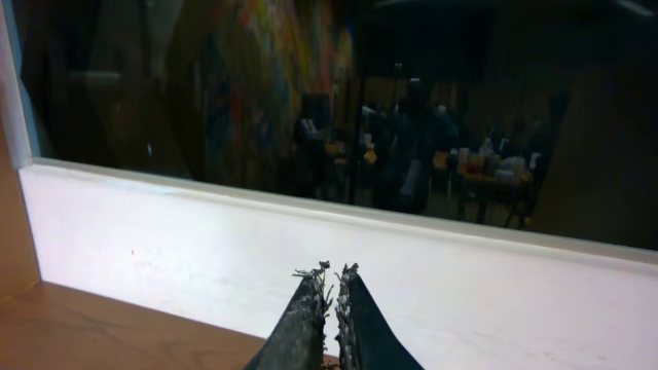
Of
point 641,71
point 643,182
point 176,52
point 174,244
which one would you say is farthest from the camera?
point 174,244

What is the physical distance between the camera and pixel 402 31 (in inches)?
25.11

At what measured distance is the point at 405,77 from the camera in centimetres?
65.9

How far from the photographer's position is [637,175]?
60.1 cm

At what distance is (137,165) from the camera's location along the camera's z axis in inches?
34.64

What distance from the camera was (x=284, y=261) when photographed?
769 mm

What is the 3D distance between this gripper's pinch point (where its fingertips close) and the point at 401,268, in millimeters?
641

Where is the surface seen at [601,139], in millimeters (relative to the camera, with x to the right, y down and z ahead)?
(501, -81, 599)

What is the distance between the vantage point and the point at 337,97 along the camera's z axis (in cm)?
70.5

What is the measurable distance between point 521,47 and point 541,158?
8.23 inches

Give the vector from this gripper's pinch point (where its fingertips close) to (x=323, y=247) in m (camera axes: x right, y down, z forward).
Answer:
(-0.006, 0.104, 0.637)

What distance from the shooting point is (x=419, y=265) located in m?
0.688

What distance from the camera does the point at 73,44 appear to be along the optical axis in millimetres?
837

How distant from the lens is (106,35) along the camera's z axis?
2.655 feet

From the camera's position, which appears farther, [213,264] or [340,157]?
[213,264]

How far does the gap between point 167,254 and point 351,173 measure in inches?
20.41

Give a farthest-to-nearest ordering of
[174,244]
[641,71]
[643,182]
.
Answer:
[174,244] > [643,182] > [641,71]

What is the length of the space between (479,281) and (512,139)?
0.949 feet

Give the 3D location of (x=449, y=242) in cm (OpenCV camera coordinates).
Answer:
(24.5, 11.6, 66.0)

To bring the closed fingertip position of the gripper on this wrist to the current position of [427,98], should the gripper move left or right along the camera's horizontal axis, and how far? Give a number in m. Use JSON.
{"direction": "right", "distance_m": 0.200}

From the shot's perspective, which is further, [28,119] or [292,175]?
[28,119]

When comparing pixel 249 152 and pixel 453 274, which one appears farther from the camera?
pixel 249 152

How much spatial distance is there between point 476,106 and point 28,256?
4.017 feet

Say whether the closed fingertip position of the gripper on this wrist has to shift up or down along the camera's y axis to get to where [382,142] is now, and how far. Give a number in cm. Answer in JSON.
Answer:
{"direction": "up", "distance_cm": 12.2}

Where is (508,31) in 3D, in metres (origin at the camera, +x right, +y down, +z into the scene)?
(0.326, -0.273, 0.591)

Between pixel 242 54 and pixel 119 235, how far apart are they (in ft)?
1.876

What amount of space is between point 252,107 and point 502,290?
2.168 feet
